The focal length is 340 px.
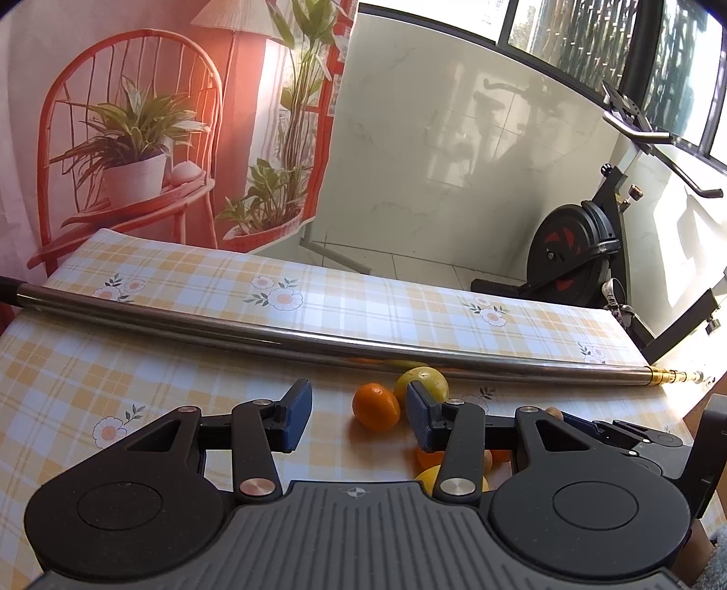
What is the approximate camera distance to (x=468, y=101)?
3.571 feet

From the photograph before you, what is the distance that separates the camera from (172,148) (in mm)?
544

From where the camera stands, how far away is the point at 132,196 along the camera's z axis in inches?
20.10

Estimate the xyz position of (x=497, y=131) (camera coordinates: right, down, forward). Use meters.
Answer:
(0.568, -0.714, 1.162)

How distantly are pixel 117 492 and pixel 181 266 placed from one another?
0.381 meters

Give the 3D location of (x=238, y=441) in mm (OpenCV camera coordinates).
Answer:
(-30, 34, 78)

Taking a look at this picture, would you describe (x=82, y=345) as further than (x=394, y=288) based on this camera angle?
No

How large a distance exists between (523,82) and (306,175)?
95.8cm

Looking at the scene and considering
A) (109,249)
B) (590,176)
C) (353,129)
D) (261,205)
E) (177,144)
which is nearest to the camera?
(109,249)

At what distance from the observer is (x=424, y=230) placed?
4.695 feet

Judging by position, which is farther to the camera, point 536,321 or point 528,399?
point 536,321

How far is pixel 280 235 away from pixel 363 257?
0.465 meters

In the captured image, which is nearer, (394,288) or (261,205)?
(394,288)

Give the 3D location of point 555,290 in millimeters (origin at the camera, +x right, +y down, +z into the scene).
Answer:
(767, -67, 1163)

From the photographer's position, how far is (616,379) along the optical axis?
1.141 feet

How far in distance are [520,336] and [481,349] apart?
80 millimetres

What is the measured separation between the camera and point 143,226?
0.565 m

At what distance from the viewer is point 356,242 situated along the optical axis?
1.437 metres

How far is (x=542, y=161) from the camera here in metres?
1.233

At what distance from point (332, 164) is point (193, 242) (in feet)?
2.285

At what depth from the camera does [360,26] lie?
89.6cm

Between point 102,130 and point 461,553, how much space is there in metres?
0.648

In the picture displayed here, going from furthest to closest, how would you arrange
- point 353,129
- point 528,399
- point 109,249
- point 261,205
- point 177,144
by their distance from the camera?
1. point 353,129
2. point 261,205
3. point 177,144
4. point 109,249
5. point 528,399
